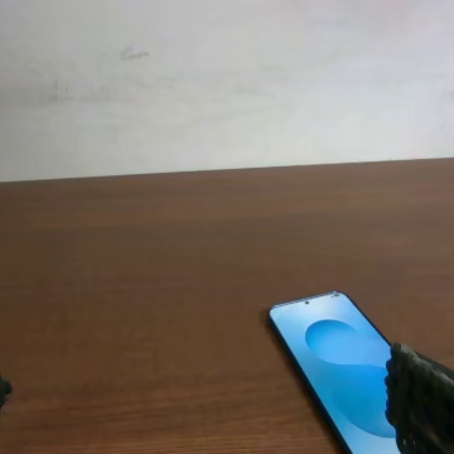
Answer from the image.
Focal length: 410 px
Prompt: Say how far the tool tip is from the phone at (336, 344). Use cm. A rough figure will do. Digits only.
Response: 25

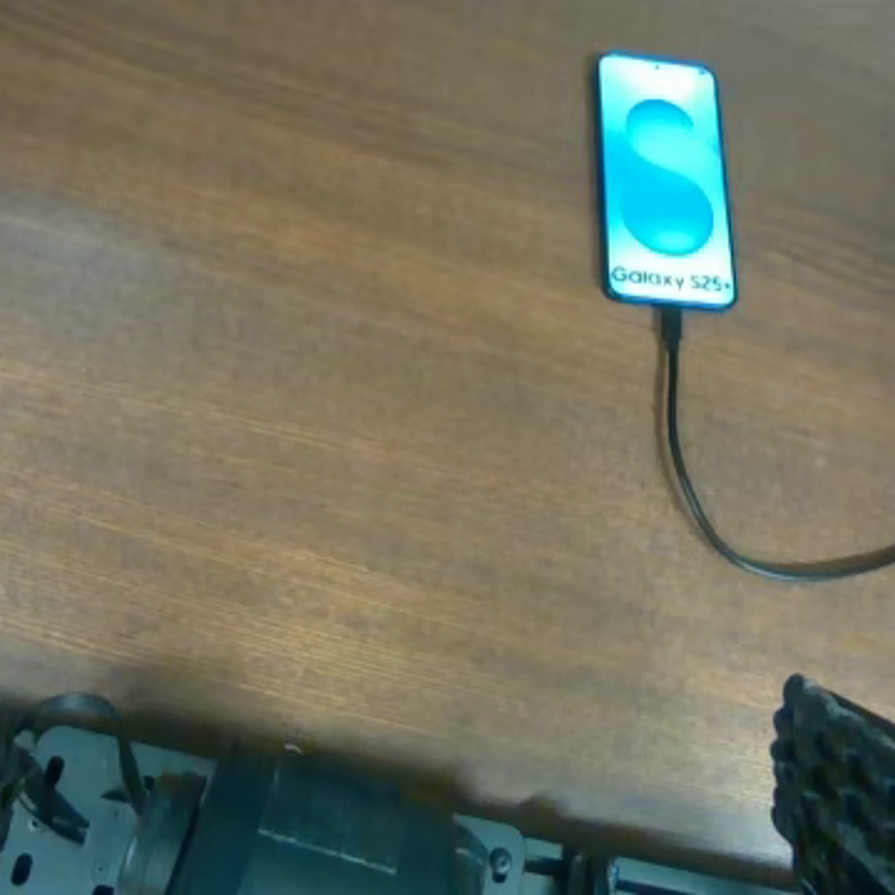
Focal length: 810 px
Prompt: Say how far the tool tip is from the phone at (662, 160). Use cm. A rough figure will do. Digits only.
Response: 44

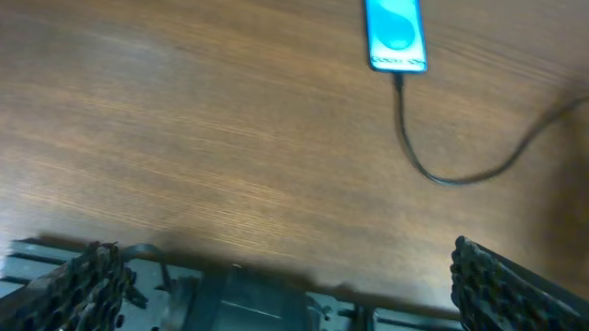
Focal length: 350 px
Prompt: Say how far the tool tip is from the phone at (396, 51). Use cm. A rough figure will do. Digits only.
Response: 40

